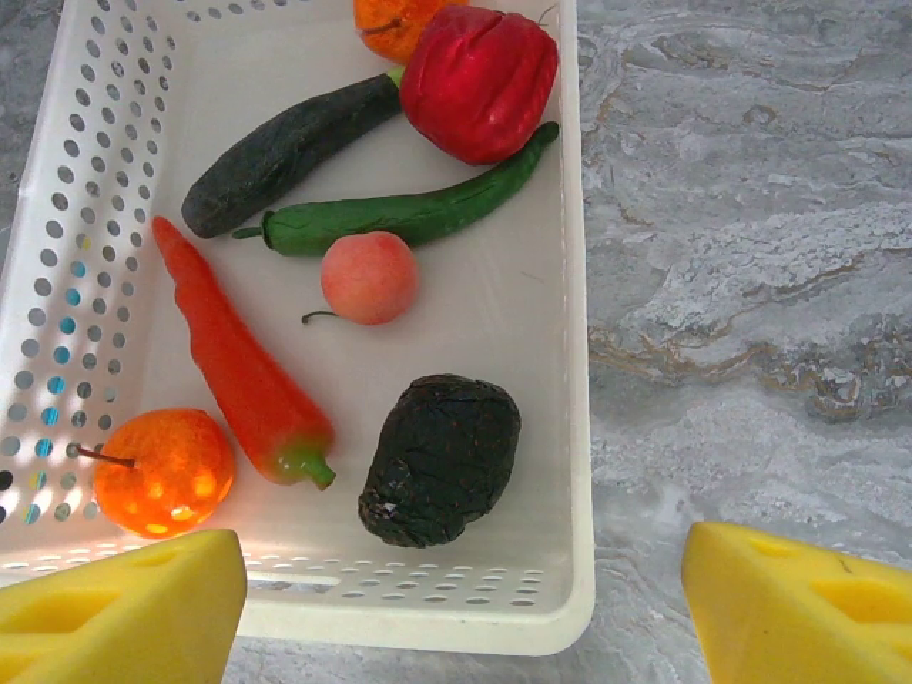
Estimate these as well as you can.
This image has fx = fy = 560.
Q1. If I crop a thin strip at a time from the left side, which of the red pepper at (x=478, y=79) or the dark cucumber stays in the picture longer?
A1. The red pepper

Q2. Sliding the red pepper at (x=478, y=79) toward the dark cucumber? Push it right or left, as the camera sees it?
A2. Left

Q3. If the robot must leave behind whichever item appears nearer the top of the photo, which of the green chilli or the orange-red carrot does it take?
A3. The orange-red carrot

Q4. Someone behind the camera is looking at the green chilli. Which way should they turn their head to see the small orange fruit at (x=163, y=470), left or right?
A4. Left

